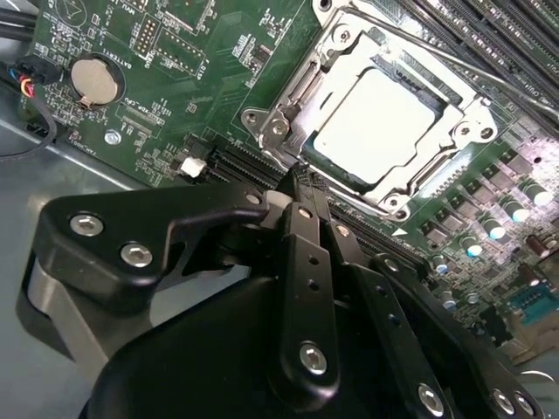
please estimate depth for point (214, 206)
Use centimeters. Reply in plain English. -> Roughly 10 cm.
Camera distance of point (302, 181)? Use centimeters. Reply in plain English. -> About 15 cm.
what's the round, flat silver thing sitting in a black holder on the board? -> it's a coin cell battery.
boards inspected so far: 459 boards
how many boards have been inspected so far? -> 459 boards
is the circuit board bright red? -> no, the board is green.
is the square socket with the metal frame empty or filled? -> filled
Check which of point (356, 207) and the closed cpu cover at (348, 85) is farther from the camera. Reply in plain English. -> Point (356, 207) is deeper.
